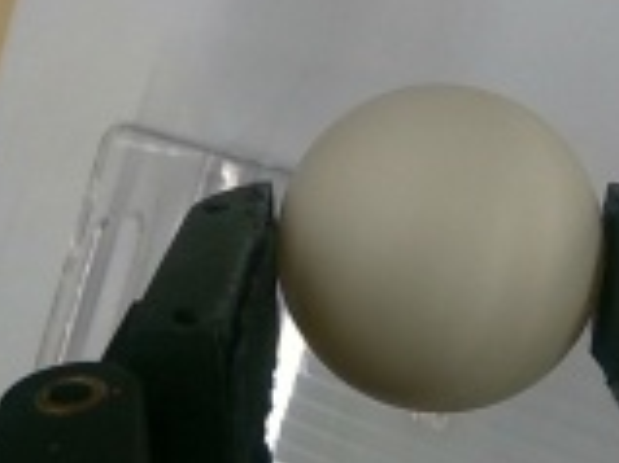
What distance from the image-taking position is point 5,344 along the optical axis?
0.437 metres

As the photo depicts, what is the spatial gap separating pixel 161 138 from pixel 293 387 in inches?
5.13

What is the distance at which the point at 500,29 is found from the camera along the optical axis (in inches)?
13.23

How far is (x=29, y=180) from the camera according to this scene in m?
0.430

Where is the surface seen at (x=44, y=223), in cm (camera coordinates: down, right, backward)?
(-0.4, -13.0, -42.6)

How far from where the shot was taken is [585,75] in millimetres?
323

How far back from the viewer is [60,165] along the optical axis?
422 mm

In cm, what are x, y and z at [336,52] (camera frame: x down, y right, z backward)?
(-7.8, 1.2, -36.4)

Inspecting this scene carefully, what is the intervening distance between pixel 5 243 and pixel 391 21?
0.738 ft

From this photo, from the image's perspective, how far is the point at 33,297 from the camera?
42.9cm

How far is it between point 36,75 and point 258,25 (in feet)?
0.403

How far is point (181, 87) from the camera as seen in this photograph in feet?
1.295

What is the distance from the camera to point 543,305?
8.4 centimetres

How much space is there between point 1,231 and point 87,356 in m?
0.082

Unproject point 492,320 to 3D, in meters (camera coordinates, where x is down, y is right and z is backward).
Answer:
(0.009, 0.018, -0.083)

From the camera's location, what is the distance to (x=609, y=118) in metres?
0.320

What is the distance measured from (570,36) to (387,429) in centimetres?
17.7
